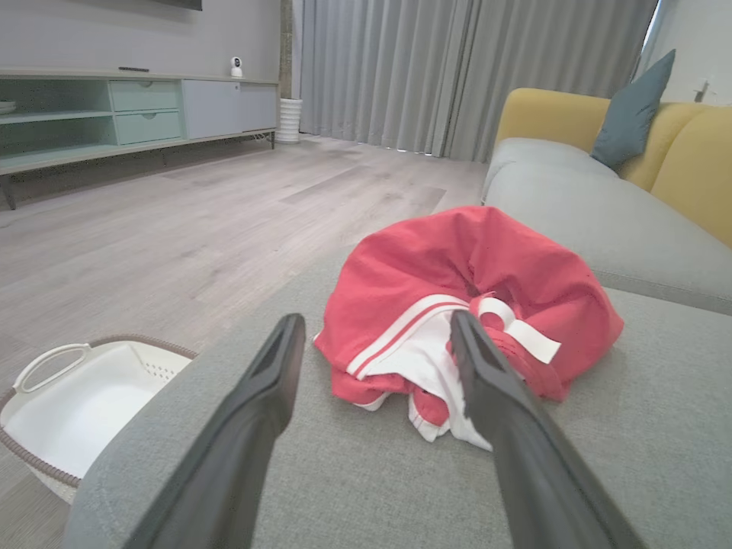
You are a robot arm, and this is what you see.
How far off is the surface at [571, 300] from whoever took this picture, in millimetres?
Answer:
281 mm
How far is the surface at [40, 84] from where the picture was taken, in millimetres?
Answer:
1583 mm
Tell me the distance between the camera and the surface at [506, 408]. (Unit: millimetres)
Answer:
71 mm
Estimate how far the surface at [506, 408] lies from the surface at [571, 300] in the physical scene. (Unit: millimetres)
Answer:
248 mm
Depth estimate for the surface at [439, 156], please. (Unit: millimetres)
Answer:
3687 mm
